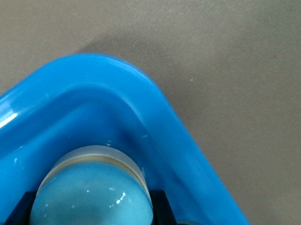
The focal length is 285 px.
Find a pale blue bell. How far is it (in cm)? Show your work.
Location: (90, 212)
Opposite edges: (31, 209), (152, 209)
Size in pixels = 152 - 31 = 121 px
Actual size ≈ 5.5 cm
Depth = focal length · actual size / size in pixels = 285 · 5.5 / 121 = 13.0 cm
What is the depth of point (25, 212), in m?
0.132
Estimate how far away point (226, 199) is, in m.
0.121
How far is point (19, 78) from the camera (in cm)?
15.0
